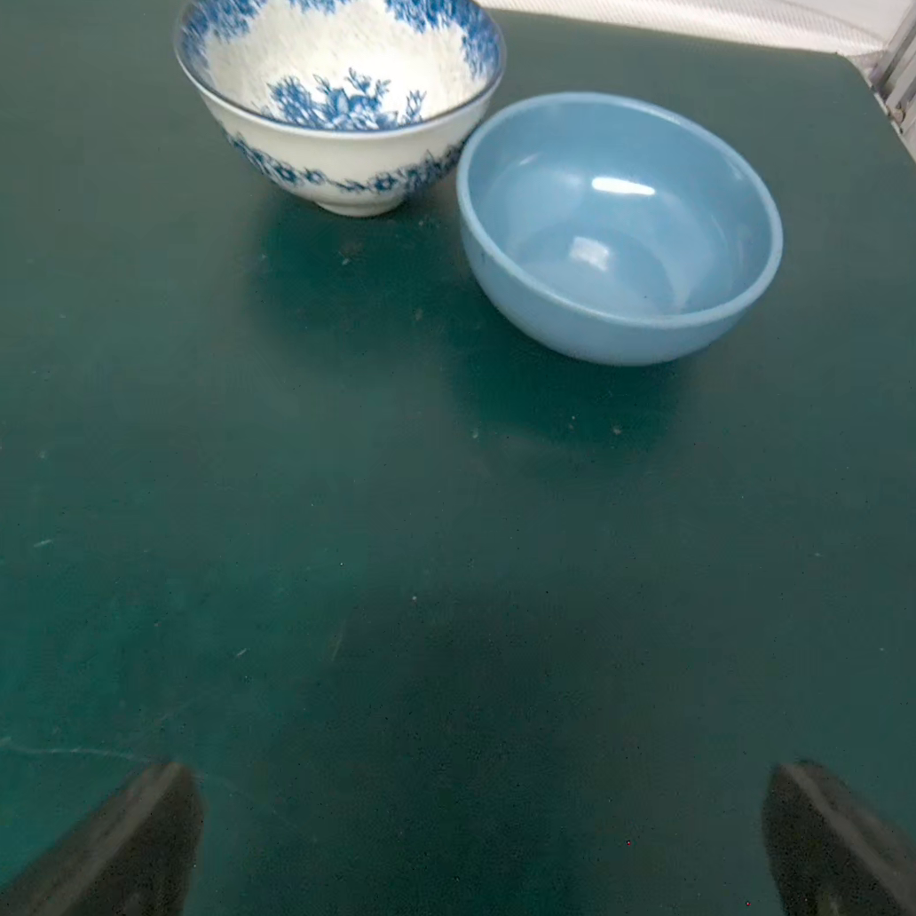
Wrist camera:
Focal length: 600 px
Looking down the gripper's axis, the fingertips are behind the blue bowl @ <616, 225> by 21.8 cm.
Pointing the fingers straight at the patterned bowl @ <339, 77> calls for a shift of 6.1 cm left and 11.0 cm up.
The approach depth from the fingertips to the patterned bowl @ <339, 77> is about 24.6 cm.
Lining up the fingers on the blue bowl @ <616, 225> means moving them 6.3 cm right and 5.6 cm up.
